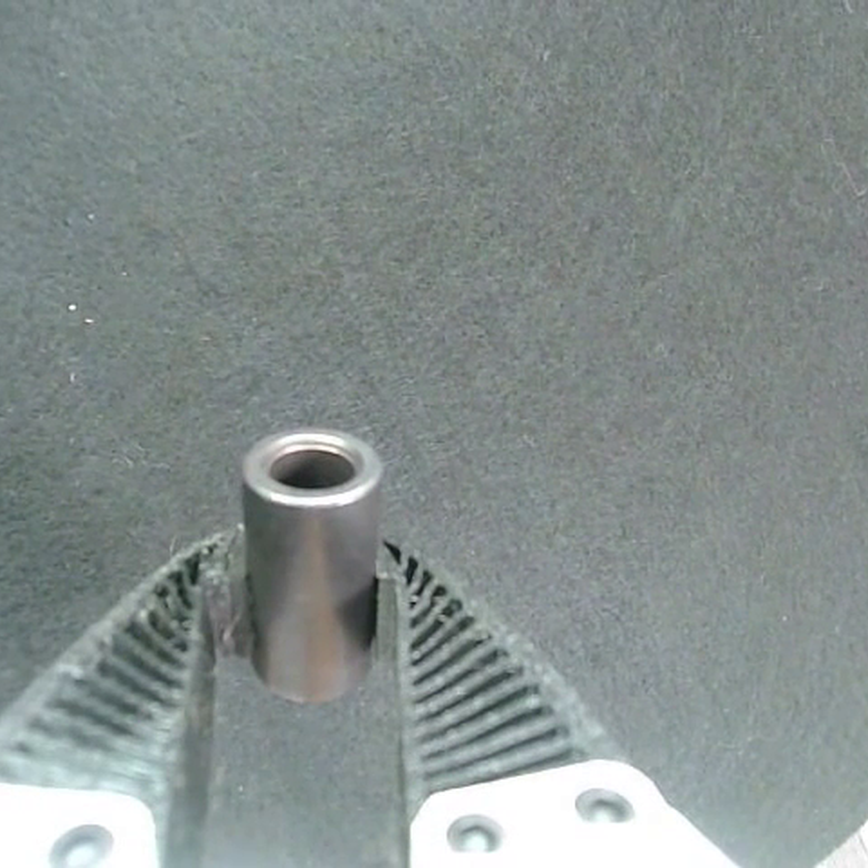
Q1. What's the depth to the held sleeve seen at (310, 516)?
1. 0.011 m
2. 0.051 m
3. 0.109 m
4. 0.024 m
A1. 3. 0.109 m

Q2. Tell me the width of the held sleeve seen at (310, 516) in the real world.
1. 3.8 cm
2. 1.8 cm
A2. 2. 1.8 cm

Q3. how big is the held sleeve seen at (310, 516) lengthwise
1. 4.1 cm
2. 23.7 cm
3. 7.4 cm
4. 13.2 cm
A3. 1. 4.1 cm

